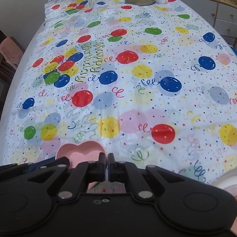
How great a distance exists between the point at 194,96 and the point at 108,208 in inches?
10.34

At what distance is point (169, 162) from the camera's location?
0.207 metres

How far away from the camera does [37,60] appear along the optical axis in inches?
15.77

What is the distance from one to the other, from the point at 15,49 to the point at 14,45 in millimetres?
48

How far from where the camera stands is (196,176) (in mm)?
189

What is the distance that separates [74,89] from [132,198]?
0.292m

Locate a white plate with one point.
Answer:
(236, 177)

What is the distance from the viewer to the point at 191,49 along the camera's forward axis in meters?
0.285

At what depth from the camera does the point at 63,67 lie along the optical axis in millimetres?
342

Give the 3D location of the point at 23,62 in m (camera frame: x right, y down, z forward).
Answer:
(-0.384, -0.239, 0.429)

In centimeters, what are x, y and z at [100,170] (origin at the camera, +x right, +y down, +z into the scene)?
(-1.3, 3.9, 9.7)

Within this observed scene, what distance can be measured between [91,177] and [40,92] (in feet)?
1.070

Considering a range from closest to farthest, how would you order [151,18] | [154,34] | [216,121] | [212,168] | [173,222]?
1. [173,222]
2. [212,168]
3. [216,121]
4. [154,34]
5. [151,18]

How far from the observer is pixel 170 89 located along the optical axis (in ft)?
0.839

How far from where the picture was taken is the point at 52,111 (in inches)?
11.57

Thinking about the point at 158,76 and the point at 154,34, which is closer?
the point at 158,76

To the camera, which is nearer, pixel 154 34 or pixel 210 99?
pixel 210 99

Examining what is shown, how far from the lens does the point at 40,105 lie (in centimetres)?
30.8
